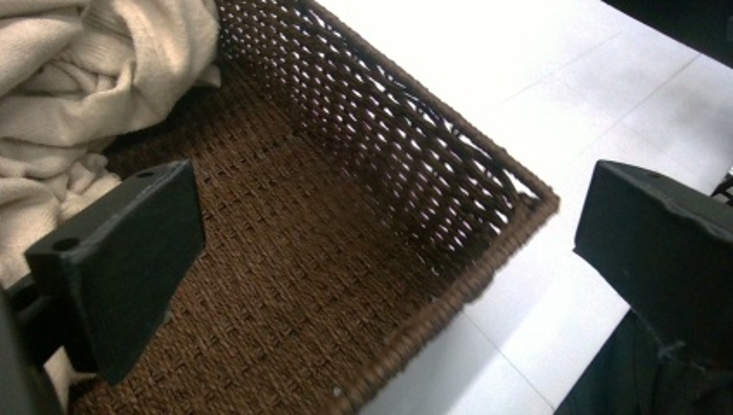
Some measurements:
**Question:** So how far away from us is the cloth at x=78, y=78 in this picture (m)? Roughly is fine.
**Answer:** 0.22 m

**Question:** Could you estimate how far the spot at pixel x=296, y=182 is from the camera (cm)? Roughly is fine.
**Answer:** 29 cm

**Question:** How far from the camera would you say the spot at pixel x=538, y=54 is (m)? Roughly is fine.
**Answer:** 0.46 m

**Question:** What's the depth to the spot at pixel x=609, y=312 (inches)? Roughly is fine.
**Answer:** 11 in

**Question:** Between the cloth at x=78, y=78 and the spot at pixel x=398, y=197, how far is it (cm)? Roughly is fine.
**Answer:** 21 cm

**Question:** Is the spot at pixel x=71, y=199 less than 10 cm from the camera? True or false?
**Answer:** false

